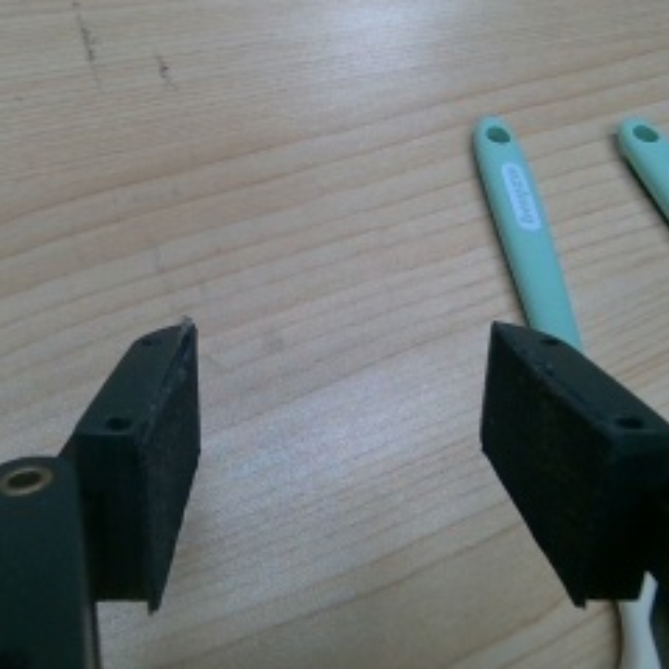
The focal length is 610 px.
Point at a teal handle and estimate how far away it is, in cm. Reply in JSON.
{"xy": [505, 177], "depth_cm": 17.5}
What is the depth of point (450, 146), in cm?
18.7
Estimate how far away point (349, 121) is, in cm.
18.8
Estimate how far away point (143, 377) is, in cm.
8.4
